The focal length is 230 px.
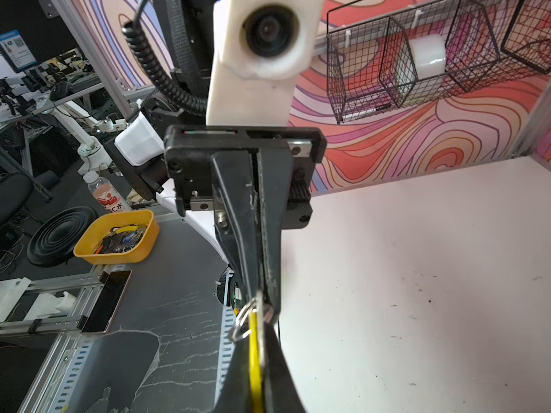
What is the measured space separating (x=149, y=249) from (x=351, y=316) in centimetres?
57.4

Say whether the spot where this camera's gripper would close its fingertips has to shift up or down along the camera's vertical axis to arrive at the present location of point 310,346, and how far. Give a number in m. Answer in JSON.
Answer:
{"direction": "down", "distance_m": 0.209}

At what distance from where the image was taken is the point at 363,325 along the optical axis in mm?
480

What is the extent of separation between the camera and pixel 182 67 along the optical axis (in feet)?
0.536

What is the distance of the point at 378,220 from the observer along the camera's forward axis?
2.095 feet

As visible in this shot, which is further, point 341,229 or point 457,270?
point 341,229

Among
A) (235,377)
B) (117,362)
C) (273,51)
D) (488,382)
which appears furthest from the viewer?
(117,362)

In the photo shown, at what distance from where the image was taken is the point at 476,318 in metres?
0.462

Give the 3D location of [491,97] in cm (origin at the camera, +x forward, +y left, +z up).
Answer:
(64.7, -54.4, 25.8)

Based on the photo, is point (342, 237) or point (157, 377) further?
point (342, 237)

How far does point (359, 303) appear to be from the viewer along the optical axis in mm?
508

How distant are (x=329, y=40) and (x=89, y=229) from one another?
0.853 m

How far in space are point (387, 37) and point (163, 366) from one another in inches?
31.34

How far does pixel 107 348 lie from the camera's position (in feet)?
1.684

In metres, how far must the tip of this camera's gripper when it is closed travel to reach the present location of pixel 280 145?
0.093

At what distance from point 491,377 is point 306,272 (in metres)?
0.335

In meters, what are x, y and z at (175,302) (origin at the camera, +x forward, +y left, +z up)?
(0.565, 0.256, -0.228)

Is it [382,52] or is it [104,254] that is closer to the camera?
[382,52]

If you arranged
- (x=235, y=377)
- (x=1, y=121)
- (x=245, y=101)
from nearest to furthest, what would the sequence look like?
(x=235, y=377)
(x=245, y=101)
(x=1, y=121)

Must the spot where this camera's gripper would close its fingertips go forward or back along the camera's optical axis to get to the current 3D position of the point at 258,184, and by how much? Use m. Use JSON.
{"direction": "forward", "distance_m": 0.029}

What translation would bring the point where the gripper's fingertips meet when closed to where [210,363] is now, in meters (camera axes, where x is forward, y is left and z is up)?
(0.372, 0.125, -0.252)

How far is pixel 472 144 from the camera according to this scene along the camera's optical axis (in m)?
0.736

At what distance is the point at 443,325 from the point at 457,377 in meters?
0.076

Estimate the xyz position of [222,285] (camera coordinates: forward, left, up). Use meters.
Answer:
(0.577, 0.136, -0.187)

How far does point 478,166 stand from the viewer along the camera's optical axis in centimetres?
70.5

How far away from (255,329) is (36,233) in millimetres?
1524

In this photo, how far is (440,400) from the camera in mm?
395
